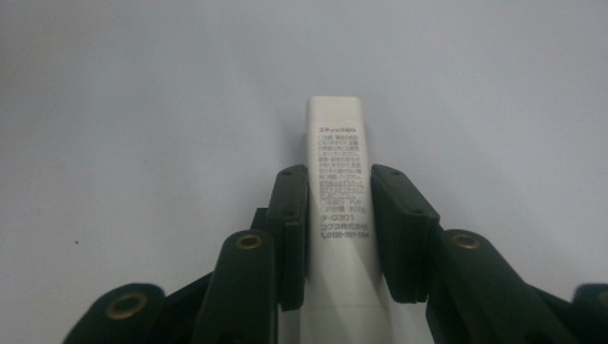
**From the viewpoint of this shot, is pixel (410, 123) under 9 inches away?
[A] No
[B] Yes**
B

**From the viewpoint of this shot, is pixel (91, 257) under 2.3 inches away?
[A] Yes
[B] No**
B

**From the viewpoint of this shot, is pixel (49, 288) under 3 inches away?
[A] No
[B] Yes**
A

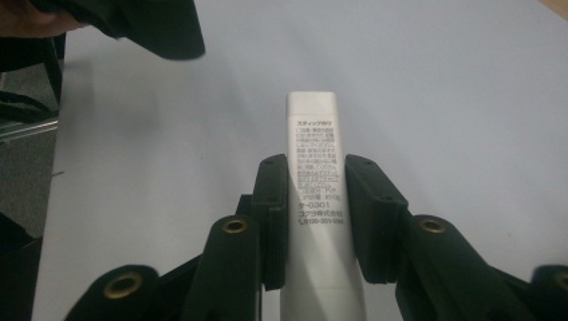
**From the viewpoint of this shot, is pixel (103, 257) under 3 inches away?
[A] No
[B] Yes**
A

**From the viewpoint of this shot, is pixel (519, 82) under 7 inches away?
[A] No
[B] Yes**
A

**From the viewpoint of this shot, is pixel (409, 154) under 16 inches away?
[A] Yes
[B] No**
A

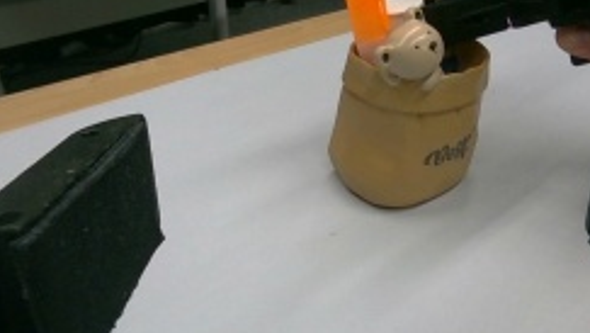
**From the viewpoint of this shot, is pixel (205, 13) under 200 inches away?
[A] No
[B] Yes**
B

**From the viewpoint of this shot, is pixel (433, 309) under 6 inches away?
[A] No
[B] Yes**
A

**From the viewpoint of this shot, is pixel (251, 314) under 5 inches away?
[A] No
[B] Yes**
A

